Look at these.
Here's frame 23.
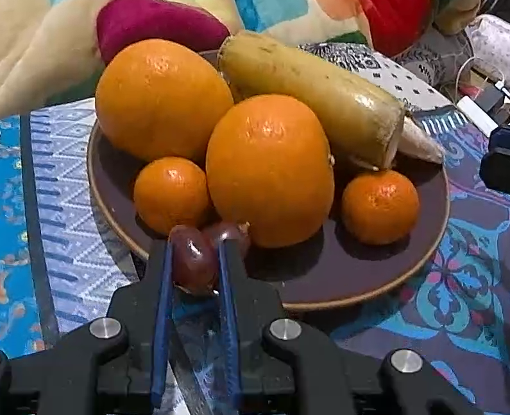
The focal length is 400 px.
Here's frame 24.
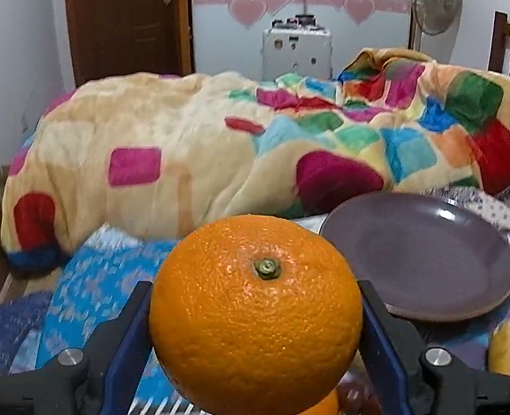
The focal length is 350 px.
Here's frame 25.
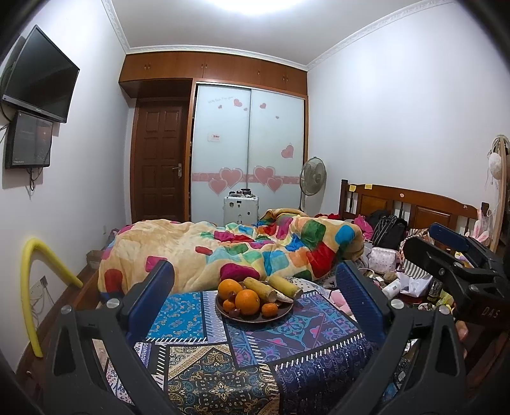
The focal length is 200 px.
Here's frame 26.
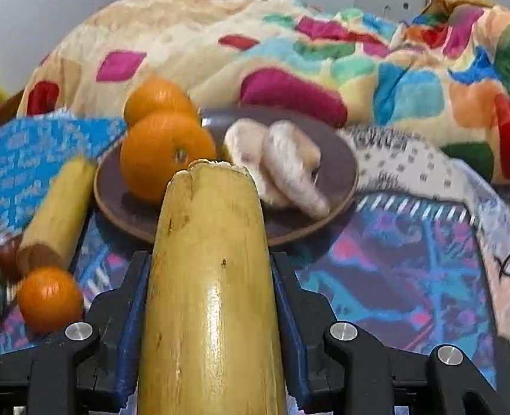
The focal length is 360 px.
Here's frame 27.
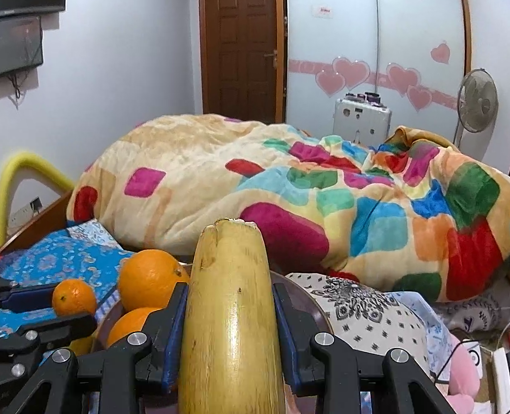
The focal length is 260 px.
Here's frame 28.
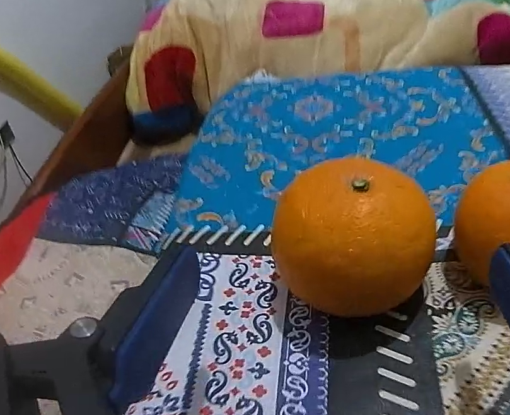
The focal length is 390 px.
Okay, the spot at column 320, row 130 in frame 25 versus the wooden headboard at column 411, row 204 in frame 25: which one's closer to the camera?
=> the wooden headboard at column 411, row 204 in frame 25
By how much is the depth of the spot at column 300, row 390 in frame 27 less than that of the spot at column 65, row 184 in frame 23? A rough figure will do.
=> 13 cm
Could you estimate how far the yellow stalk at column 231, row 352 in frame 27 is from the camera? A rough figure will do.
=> 7 cm
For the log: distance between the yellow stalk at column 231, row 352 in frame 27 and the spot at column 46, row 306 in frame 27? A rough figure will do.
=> 15 cm
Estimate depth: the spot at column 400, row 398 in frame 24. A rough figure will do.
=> 7 cm
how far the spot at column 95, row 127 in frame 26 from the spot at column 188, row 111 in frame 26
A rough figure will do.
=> 16 cm
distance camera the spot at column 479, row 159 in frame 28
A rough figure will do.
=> 20 cm
